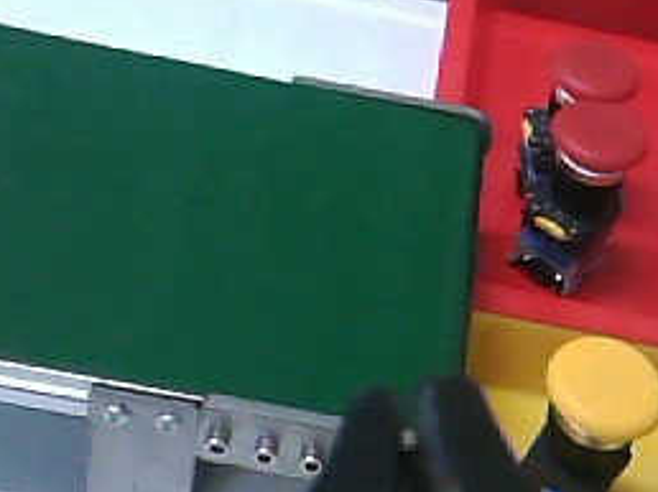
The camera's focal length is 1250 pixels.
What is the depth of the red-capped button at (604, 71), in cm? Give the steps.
Real size ≈ 3.5 cm
Edges: (554, 71), (638, 71)
Size in pixels = 638 − 554 = 84 px
Depth = focal length × real size ÷ size in pixels = 1250 × 3.5 ÷ 84 = 52.1 cm
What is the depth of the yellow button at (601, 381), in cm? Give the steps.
Real size ≈ 3.6 cm
Edges: (577, 339), (634, 439)
Size in pixels = √((634 − 577)² + (439 − 339)²) = 115 px
Depth = focal length × real size ÷ size in pixels = 1250 × 3.6 ÷ 115 = 39.1 cm
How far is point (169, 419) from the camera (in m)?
0.37
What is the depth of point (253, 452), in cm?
37.5
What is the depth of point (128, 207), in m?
0.42
